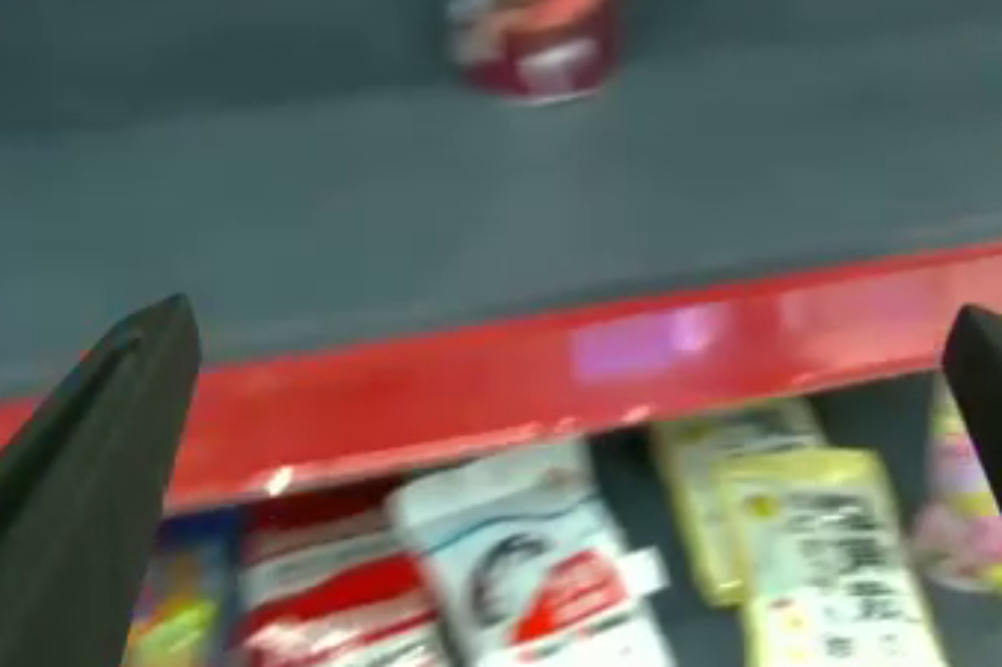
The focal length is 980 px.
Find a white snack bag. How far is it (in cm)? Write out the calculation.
Location: (502, 523)
Edge pixels: (459, 640), (655, 564)
Size in the image = √((655 − 459)² + (640 − 564)²) = 210 px
Actual size ≈ 14.7 cm
Distance from the camera = focal length × actual size / size in the image = 980 × 14.7 / 210 = 68.6 cm
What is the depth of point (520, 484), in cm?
70.4
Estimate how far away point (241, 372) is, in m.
0.288
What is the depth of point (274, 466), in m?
0.299
